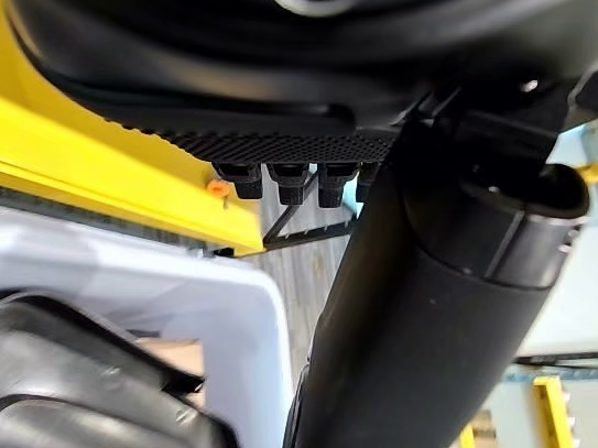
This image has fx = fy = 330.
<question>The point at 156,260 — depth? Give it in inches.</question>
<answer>approximately 9.7 in</answer>
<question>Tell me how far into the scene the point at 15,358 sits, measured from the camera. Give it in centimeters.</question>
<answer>approximately 20.0 cm</answer>
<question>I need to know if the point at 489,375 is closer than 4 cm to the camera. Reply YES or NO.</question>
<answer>NO</answer>
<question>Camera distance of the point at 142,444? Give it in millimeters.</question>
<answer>approximately 252 mm</answer>
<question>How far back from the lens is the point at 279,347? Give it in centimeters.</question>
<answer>approximately 35.9 cm</answer>
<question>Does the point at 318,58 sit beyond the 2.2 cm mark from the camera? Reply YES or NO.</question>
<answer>YES</answer>
